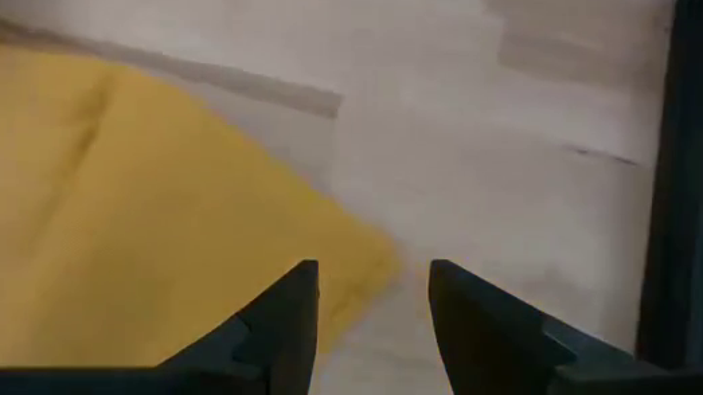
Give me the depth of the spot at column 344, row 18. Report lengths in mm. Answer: Approx. 159mm.
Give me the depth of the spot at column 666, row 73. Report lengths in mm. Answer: Approx. 175mm.
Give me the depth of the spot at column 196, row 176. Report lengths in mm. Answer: Approx. 145mm.
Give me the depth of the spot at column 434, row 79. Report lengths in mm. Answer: Approx. 162mm.
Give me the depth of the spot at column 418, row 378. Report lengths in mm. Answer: Approx. 151mm.
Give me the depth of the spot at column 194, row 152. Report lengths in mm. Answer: Approx. 146mm.
